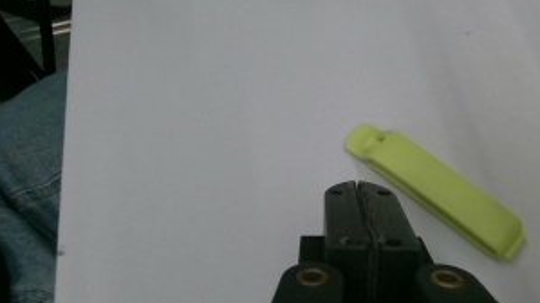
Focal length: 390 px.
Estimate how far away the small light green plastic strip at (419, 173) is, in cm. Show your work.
Real size ~ 6.7 cm
Edges: (357, 127), (519, 248)
Size in pixels = sqrt((519 - 357)**2 + (248 - 127)**2) = 202 px
Distance from the camera = focal length * real size / size in pixels = 390 * 6.7 / 202 = 12.9 cm
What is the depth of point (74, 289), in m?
0.137
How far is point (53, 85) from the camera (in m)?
0.291
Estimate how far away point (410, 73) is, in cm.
15.9
